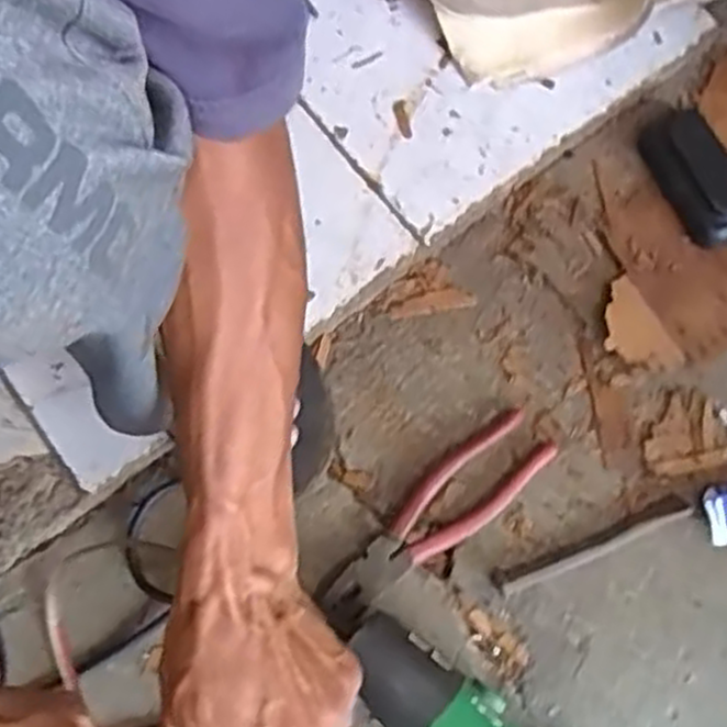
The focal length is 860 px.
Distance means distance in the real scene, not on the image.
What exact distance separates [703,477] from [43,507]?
1.489 feet

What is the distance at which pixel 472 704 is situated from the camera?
0.509 meters

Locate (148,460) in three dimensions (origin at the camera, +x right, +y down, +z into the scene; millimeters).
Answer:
(-150, 68, 603)

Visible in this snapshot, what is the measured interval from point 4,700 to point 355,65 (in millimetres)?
496

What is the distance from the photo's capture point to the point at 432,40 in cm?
65.9

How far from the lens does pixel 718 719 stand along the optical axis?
54.4 cm

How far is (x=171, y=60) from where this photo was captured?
26.7 cm

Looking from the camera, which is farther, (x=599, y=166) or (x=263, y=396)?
(x=599, y=166)

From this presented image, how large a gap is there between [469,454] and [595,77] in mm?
303

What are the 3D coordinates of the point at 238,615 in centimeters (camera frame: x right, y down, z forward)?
(-5.8, 11.7, 40.1)

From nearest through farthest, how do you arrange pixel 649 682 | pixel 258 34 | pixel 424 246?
pixel 258 34
pixel 649 682
pixel 424 246

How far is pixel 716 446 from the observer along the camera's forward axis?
0.589m

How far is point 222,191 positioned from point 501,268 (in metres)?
0.305

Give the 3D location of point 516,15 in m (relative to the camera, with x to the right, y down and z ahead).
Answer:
(0.114, -0.259, 0.632)

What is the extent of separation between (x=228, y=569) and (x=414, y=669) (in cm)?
16.6

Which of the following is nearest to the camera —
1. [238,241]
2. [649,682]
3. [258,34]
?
[258,34]

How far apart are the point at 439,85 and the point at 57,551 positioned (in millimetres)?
441

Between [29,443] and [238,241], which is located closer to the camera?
[238,241]

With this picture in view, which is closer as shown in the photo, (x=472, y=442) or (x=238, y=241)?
(x=238, y=241)

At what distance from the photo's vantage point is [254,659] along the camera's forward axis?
1.301 feet

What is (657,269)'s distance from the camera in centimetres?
62.5

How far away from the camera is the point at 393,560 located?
572 mm

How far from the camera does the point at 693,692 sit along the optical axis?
1.801 feet
